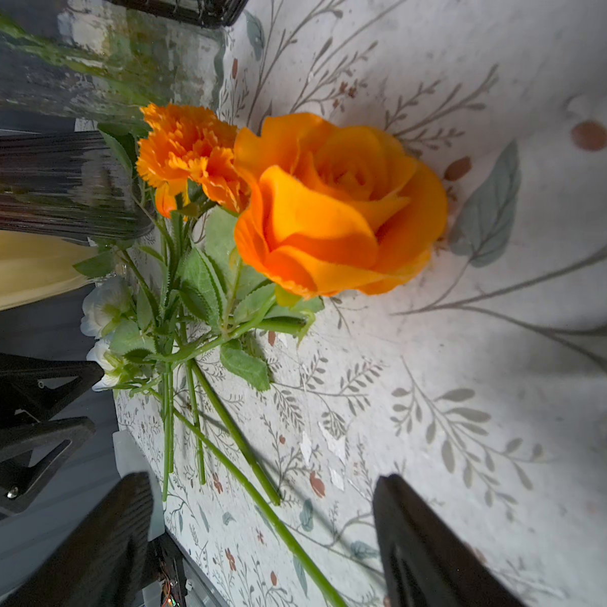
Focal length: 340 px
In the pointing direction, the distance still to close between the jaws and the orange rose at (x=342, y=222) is 3.1 centimetres.
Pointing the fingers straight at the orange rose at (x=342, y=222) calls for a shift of 2.0 centimetres to the right and 6.3 centimetres up.
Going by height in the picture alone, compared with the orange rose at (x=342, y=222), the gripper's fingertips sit lower.
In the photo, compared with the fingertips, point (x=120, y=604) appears lower.
